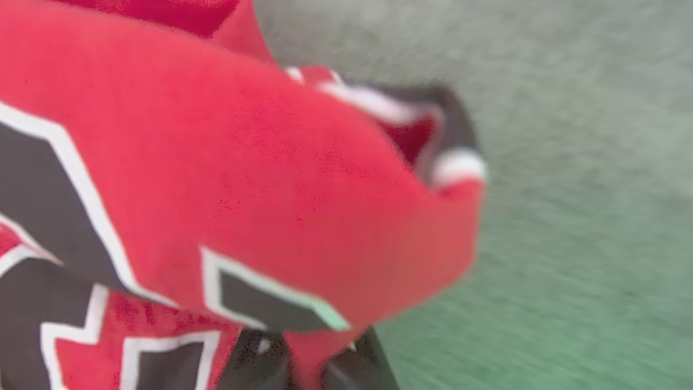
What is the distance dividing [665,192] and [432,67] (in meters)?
0.055

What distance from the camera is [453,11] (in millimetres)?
118

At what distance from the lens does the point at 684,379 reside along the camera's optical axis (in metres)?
0.102

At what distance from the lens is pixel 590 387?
0.105 m

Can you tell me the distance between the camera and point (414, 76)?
0.118 metres

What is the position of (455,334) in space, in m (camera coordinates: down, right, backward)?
(0.032, 0.025, -0.112)

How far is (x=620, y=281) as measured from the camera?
0.347 ft

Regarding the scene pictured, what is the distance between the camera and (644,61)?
109mm

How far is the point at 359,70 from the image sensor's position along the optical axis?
0.399 feet

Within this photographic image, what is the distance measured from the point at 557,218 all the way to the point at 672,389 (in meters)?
0.042

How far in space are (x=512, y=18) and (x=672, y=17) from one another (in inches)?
1.22

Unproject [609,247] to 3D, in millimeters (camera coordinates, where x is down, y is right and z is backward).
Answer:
(11, 55, -107)

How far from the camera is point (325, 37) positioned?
0.124 m

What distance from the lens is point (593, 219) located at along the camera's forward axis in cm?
10.8

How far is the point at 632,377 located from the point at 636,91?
0.195 ft

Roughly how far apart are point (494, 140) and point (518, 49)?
0.066ft

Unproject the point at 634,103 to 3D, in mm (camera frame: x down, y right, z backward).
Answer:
(-18, 59, -108)
